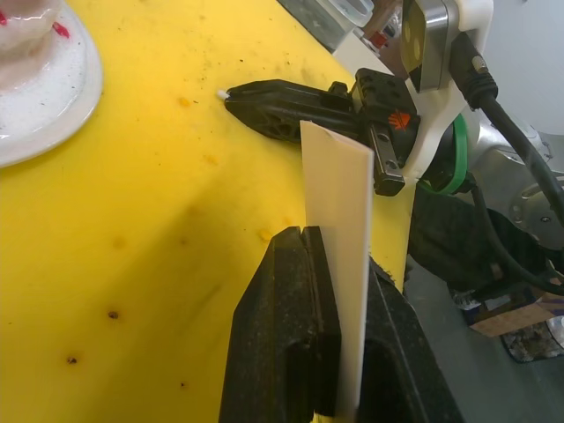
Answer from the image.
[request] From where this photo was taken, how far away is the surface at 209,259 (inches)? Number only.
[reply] 4.8
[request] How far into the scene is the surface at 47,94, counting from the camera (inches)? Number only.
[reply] 4.3
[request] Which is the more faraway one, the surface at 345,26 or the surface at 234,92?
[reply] surface at 345,26
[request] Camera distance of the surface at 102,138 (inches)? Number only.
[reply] 4.9
